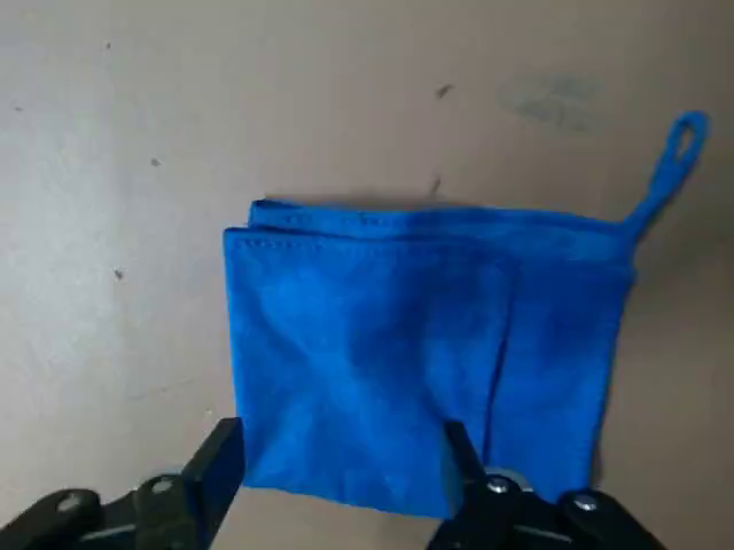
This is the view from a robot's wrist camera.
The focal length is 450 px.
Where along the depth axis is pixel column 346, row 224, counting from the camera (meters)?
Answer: 0.176
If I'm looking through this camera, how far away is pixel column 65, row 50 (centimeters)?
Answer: 17.3
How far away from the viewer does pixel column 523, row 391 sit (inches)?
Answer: 7.8
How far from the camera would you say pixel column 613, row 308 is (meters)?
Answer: 0.184
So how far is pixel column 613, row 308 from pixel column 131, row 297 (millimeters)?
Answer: 212
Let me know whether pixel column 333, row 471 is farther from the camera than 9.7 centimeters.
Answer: yes
